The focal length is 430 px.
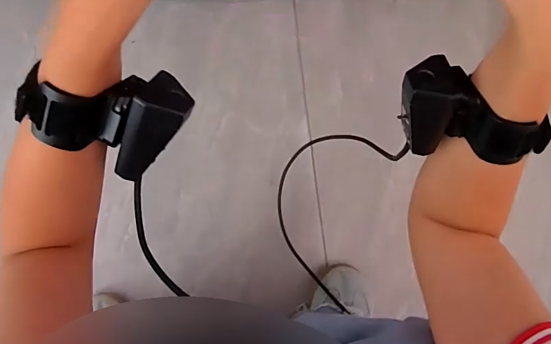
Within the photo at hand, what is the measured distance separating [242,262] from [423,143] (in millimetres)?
415

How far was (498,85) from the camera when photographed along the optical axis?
21.5 cm

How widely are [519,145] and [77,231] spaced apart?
0.294 metres

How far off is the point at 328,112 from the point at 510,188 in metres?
0.407

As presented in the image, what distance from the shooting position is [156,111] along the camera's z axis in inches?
8.62

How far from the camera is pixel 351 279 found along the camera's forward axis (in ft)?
2.041

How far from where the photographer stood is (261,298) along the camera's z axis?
630mm

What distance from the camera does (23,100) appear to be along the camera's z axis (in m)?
0.190

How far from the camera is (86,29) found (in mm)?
175

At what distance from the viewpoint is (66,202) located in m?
0.256

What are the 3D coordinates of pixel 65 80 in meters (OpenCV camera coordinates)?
(-0.107, -0.042, 0.192)

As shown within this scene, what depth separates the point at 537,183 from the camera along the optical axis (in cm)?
78.1

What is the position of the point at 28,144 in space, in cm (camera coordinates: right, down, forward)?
(-15.3, -1.0, 23.1)

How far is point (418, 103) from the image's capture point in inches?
9.08

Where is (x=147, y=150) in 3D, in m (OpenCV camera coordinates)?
(-0.075, -0.011, 0.242)
